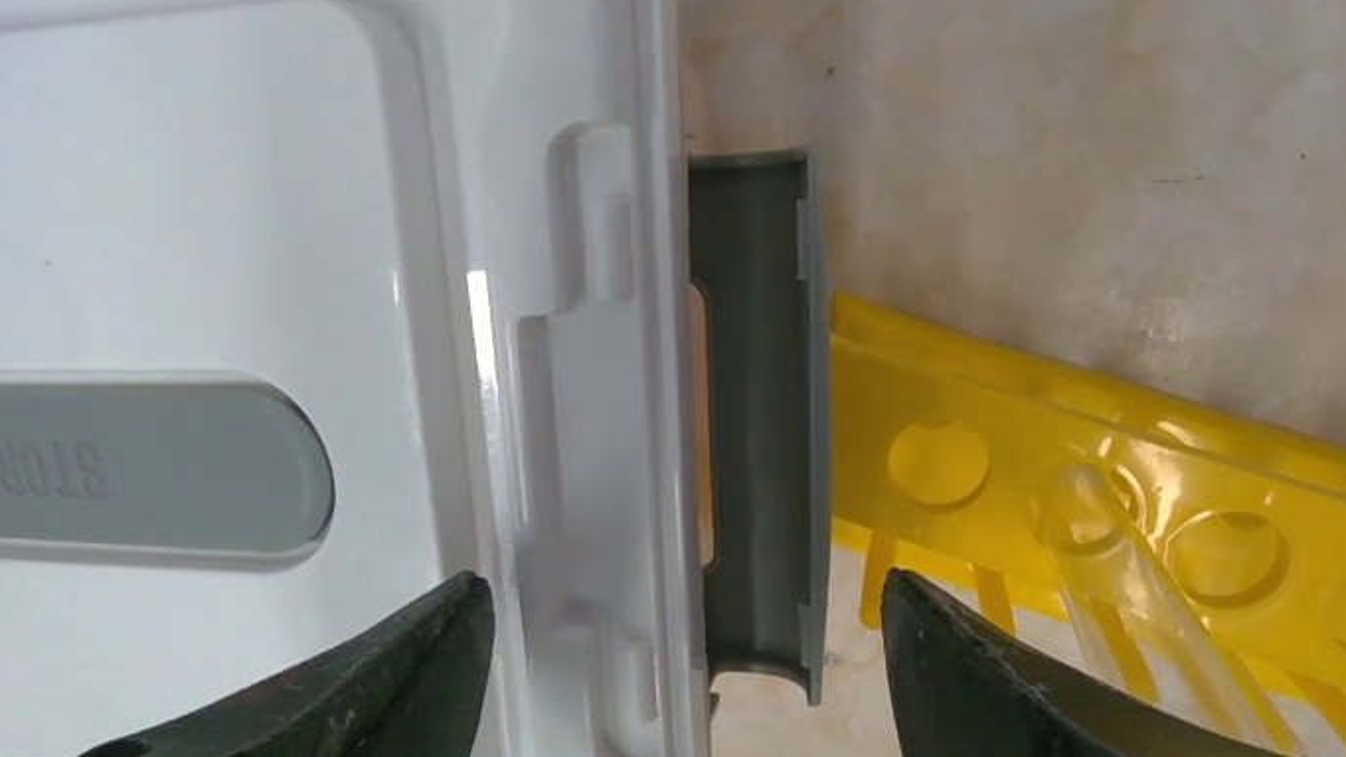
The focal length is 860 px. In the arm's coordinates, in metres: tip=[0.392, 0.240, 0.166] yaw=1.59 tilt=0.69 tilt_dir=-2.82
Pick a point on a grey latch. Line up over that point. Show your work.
Grey latch: pixel (754, 212)
Where the gripper would land: (687, 587)
Error right in the image ≈ 0.007 m
Error up in the image ≈ 0.064 m
Image right, in the arm's axes = (cos(yaw), sin(yaw)) = (cos(1.59), sin(1.59)) = (-0.019, 1.000)
Image up, in the arm's axes = (-sin(yaw), cos(yaw)) = (-1.000, -0.019)
Move = error right × image right + error up × image up = 0.007 × (-0.019, 1.000) + 0.064 × (-1.000, -0.019) = (-0.064, 0.006) m
Target = tip + move = (0.392, 0.240) + (-0.064, 0.006) = (0.328, 0.246) m
Distance to move = √((-0.064)² + 0.006²) = 0.064 m
Already lined up (within 0.02 m)? 0.064 ≥ 0.02, so no
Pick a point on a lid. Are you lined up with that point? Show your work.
Lid: pixel (236, 196)
Where the gripper would land: (687, 587)
Error right in the image ≈ -0.072 m
Error up in the image ≈ 0.065 m
Image right, in the arm's axes = (cos(yaw), sin(yaw)) = (cos(1.59), sin(1.59)) = (-0.019, 1.000)
Image up, in the arm's axes = (-sin(yaw), cos(yaw)) = (-1.000, -0.019)
Move = error right × image right + error up × image up = -0.072 × (-0.019, 1.000) + 0.065 × (-1.000, -0.019) = (-0.064, -0.073) m
Target = tip + move = (0.392, 0.240) + (-0.064, -0.073) = (0.328, 0.167) m
Distance to move = √((-0.064)² + (-0.073)²) = 0.097 m
Lined up (within 0.02 m)? 0.097 ≥ 0.02, so no
